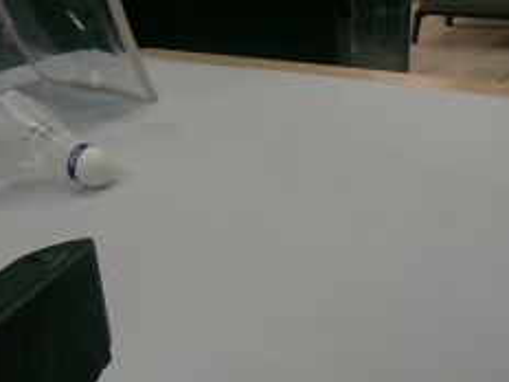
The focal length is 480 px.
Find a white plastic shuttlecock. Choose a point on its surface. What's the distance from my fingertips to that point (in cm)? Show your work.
Where the fingertips would meet: at (344, 291), depth ≈ 11.2 cm
White plastic shuttlecock: at (31, 150), depth ≈ 30.5 cm
Ahead = object depth - fingertip depth = 30.5 - 11.2 = 19.3 cm
Right of the fingertips ≈ -18.5 cm
Down from the fingertips ≈ -7.9 cm
Distance = sqrt(ahead^2 + right^2 + down^2) = sqrt(19.3^2 + (-18.5)^2 + (-7.9)^2) = 27.9 cm
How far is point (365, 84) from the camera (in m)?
0.45
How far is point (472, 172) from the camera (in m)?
0.29
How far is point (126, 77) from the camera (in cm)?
46.3
